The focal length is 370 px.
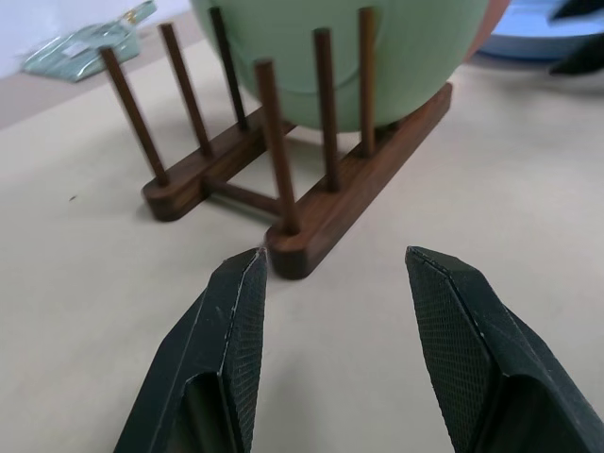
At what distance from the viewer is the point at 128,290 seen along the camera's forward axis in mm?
179

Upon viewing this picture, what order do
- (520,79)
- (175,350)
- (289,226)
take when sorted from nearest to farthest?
(175,350)
(289,226)
(520,79)

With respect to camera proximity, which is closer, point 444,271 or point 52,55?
point 444,271

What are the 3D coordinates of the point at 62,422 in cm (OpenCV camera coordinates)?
(-8.7, 7.0, 13.4)

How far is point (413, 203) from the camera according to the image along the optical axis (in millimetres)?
203

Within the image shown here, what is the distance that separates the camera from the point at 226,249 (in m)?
0.20

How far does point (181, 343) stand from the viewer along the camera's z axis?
0.07m

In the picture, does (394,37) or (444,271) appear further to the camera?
(394,37)

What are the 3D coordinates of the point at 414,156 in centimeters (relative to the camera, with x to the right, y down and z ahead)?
(7.1, -4.6, 23.7)

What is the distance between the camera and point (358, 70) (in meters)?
0.19

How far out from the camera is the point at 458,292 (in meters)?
0.07

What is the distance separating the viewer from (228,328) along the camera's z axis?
6.7cm

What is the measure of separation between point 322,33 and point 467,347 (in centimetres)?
12.7

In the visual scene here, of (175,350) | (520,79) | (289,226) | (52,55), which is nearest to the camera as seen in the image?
(175,350)

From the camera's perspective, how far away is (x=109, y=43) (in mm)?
481

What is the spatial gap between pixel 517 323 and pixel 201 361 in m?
0.06

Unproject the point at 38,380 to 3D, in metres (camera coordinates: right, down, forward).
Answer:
(-0.106, 0.061, 0.148)

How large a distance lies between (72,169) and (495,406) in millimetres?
305

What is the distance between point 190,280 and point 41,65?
48.1 centimetres

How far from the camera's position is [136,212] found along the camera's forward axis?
22.8 cm

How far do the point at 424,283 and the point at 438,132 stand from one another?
191 mm

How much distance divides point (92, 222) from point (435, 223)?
19.8 cm

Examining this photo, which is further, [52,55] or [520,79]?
[52,55]
